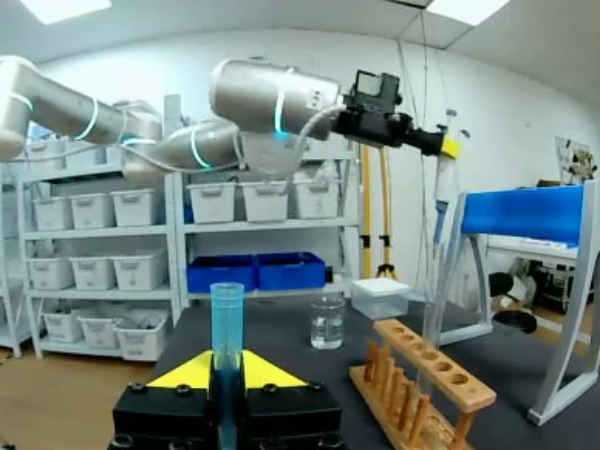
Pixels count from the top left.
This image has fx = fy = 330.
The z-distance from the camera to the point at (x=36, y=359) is 5.4 feet.
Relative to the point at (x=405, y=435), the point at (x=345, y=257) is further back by 7.3 feet.
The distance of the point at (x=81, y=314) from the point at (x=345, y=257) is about 6.6 feet.
